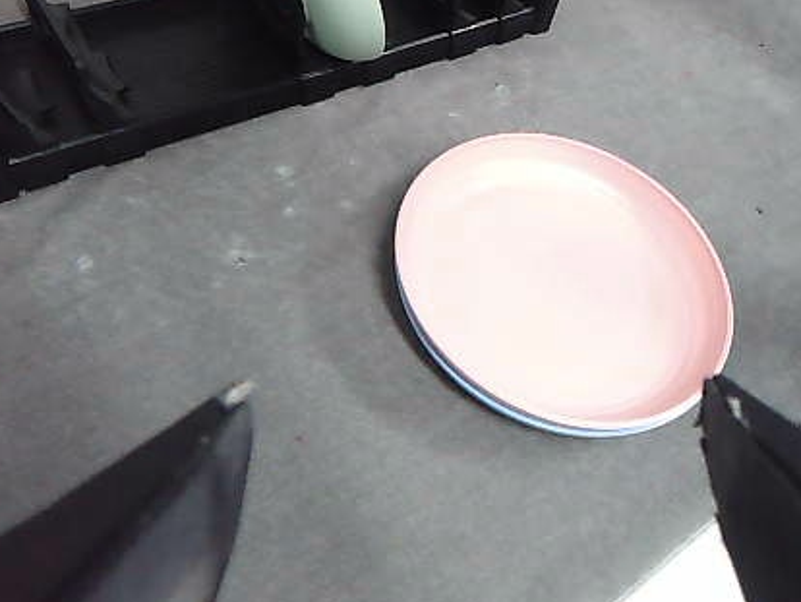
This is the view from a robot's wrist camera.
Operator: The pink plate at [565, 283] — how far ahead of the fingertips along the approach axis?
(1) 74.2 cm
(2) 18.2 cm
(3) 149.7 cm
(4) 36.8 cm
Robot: (4) 36.8 cm
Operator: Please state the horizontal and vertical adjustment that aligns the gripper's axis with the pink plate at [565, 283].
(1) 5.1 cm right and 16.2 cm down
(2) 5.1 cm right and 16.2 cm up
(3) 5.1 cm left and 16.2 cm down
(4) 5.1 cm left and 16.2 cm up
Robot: (1) 5.1 cm right and 16.2 cm down
